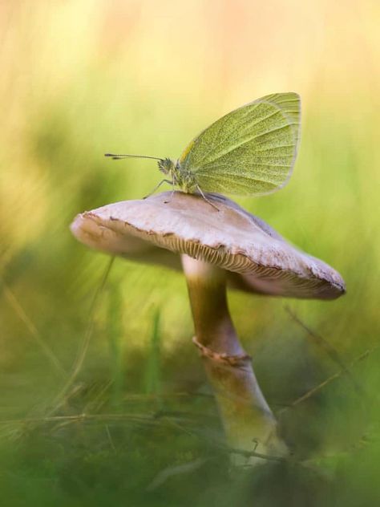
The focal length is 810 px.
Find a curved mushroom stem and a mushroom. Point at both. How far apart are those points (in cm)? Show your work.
Curved mushroom stem: pixel (229, 367), depth ≈ 16.4 cm
Mushroom: pixel (208, 278), depth ≈ 16.9 cm
Offset in the image plane ≈ 1.8 cm
Depth offset = 16.9 − 16.4 = 0.5 cm
Distance = √(offset in the image plane² + depth offset²) = √(1.8² + 0.5²) = 1.9 cm
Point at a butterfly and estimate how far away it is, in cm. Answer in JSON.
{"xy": [240, 150], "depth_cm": 16.4}
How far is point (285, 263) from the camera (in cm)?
14.5
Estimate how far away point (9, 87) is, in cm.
21.6
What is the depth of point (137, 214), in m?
0.143
